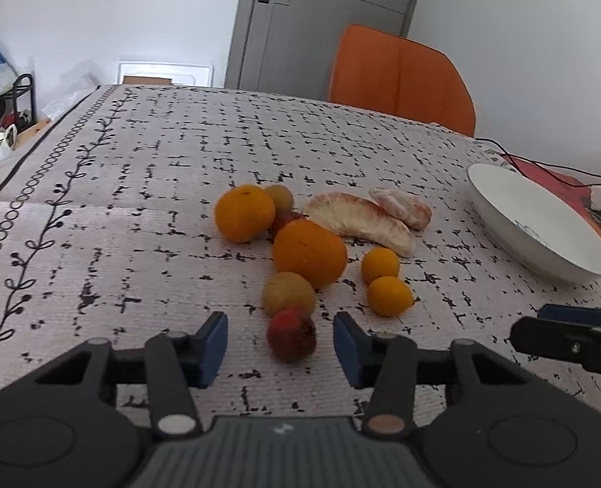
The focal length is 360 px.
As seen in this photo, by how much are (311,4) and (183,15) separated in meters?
0.605

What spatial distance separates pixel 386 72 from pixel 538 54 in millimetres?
627

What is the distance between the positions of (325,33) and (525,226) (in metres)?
1.557

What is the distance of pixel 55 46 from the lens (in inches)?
48.04

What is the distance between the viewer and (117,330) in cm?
14.9

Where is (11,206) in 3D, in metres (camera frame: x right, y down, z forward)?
(-0.201, -0.025, 0.189)

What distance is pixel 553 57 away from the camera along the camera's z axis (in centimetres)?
82.6

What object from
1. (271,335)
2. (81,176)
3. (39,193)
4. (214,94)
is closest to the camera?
(271,335)

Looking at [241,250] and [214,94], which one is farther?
[214,94]

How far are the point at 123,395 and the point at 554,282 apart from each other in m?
0.362

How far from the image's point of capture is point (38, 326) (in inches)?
5.34

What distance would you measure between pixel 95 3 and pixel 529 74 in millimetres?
1811

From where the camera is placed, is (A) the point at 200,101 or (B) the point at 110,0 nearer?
(A) the point at 200,101

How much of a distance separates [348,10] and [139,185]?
1.696 metres

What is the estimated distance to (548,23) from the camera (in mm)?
806

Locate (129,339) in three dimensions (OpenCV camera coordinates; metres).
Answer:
(-0.078, 0.044, 0.147)

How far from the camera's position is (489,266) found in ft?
0.904

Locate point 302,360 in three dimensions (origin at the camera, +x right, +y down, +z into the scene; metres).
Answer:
(0.001, 0.056, 0.167)

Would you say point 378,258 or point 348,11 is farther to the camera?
point 348,11

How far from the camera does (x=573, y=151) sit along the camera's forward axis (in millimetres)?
818

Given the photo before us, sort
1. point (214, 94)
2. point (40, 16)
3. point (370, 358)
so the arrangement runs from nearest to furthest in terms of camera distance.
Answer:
point (370, 358), point (214, 94), point (40, 16)

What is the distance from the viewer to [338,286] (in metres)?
0.216

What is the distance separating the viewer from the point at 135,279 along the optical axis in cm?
17.7
